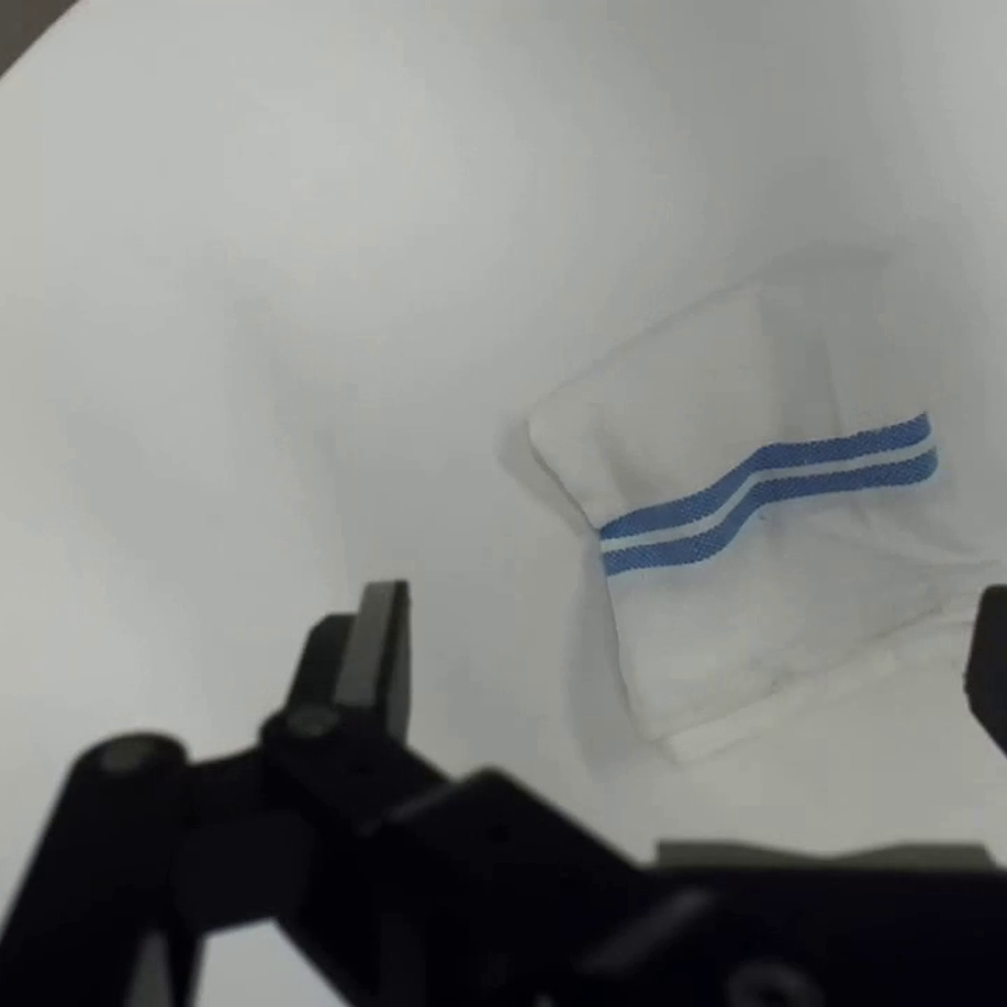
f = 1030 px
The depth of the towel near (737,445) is 41 cm.
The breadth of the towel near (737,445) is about 14 cm.
